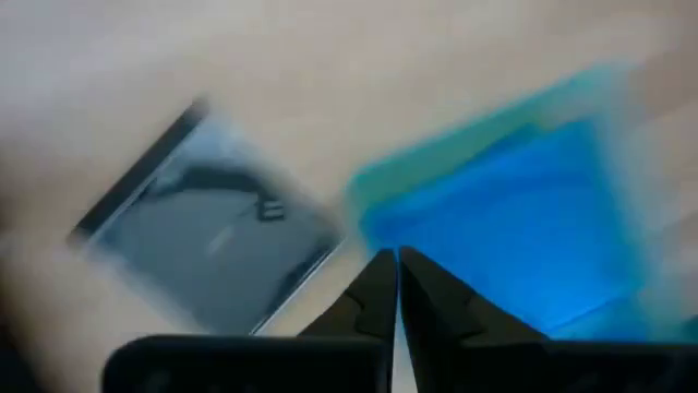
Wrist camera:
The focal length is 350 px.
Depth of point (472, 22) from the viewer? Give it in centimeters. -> Somewhere near 28.5 cm.
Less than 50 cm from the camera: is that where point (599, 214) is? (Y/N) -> Y
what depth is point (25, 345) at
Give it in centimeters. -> Roughly 24.2 cm from the viewpoint.
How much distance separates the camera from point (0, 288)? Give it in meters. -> I'd estimate 0.238 m.
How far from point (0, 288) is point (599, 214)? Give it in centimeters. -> Around 46.5 cm.
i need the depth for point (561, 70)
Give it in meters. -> Close to 0.302 m.
